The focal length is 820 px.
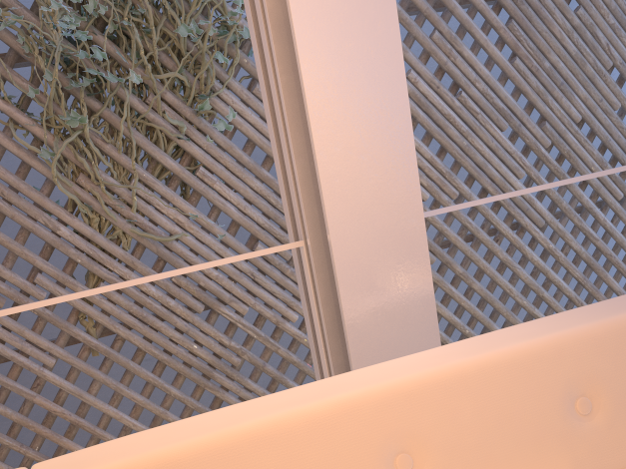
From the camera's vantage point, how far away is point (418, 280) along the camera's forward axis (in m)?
1.27

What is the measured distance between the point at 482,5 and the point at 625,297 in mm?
2438

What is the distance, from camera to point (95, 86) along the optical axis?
2698mm

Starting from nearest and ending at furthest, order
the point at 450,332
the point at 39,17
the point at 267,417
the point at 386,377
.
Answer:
the point at 267,417
the point at 386,377
the point at 39,17
the point at 450,332

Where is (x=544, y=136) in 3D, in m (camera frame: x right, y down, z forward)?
(0.87, -0.33, 3.47)

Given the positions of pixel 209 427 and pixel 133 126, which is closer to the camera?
pixel 209 427

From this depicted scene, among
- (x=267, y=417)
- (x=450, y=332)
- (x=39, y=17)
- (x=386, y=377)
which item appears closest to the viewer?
(x=267, y=417)

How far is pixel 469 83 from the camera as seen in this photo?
3316mm

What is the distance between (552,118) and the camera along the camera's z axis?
3492 millimetres

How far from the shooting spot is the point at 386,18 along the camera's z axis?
126 cm

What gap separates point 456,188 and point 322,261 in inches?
81.0

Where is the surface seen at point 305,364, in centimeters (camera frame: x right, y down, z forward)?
(-3, 43, 294)

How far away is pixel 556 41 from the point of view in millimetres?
3508

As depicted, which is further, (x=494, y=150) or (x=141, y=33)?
(x=494, y=150)

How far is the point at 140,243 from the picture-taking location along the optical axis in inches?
109

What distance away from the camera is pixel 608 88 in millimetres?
3634

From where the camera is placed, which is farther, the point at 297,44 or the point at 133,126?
the point at 133,126

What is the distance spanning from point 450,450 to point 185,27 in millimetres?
2148

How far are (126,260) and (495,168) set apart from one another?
1461 mm

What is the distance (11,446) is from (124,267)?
651 mm

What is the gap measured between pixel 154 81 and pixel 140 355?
0.79 m

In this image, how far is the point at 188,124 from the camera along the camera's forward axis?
2.81 meters

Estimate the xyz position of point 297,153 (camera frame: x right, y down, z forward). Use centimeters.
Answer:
(-2, -10, 129)
